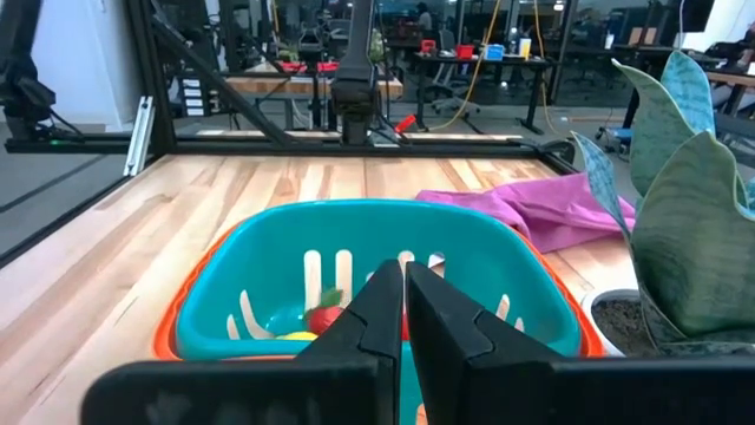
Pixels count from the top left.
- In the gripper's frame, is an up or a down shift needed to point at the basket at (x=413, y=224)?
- down
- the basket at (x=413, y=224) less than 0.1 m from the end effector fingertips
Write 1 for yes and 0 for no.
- 0
